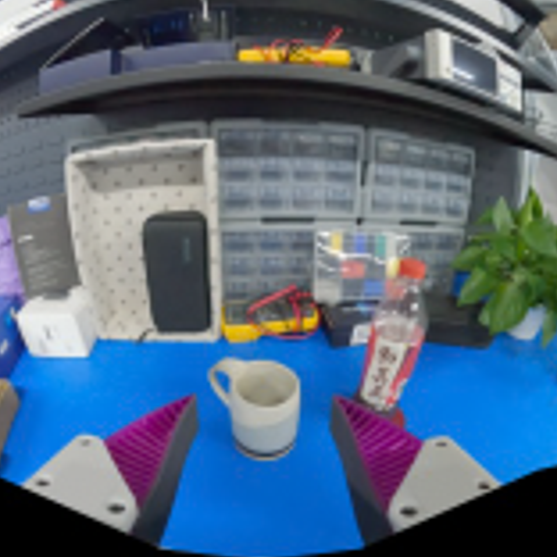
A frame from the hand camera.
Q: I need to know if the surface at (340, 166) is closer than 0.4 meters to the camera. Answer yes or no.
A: no
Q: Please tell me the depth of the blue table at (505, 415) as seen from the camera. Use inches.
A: Close to 14.3 inches.
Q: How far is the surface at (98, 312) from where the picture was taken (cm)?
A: Roughly 51.3 centimeters.
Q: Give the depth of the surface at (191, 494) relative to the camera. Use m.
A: The depth is 0.280 meters.
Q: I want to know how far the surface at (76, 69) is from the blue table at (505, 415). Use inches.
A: Roughly 35.1 inches in a straight line.
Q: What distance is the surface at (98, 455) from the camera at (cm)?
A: The surface at (98, 455) sits about 7.6 centimeters away.
